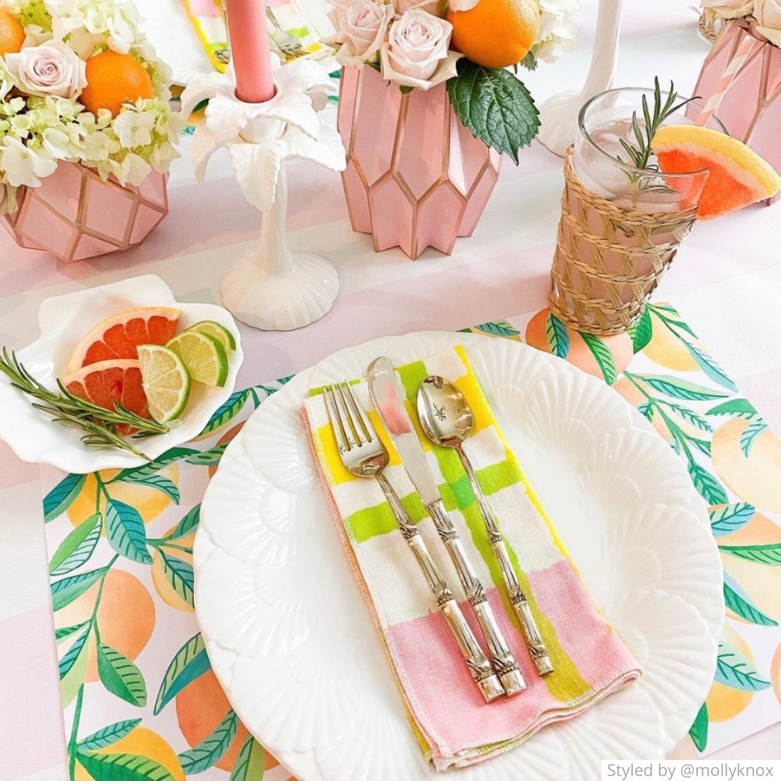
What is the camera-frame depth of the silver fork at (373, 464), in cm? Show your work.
Edges: (329, 385), (488, 701)
Actual span across the view ≈ 28.8 cm
Span in pixels = √((488 − 329)² + (701 − 385)²) = 354 px
Focal length ≈ 750 px
Distance from the camera = focal length × actual span / span in pixels = 750 × 28.8 / 354 = 61.0 cm
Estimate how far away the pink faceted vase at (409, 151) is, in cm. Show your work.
Edges: (414, 89), (414, 260)
Actual span across the view ≈ 17.8 cm
Span in pixels = 260 − 89 = 171 px
Distance from the camera = focal length × actual span / span in pixels = 750 × 17.8 / 171 = 78.1 cm
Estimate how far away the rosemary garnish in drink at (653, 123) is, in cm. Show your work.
Edges: (673, 83), (633, 166)
Actual span across the view ≈ 7.9 cm
Span in pixels = √((673 − 633)² + (166 − 83)²) = 92 px
Distance from the camera = focal length × actual span / span in pixels = 750 × 7.9 / 92 = 64.4 cm
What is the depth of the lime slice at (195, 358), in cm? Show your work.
Edges: (183, 331), (223, 385)
Actual span across the view ≈ 6.0 cm
Span in pixels = √((223 − 183)² + (385 − 331)²) = 67 px
Distance from the camera = focal length × actual span / span in pixels = 750 × 6.0 / 67 = 67.2 cm
